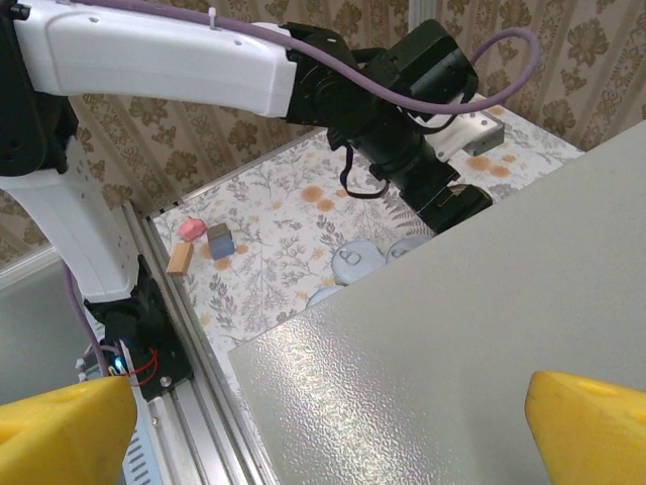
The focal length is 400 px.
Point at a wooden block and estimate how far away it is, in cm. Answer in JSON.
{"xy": [180, 260], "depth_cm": 65.5}
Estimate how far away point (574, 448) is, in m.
0.076
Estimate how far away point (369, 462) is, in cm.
14.1
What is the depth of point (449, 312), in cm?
17.1
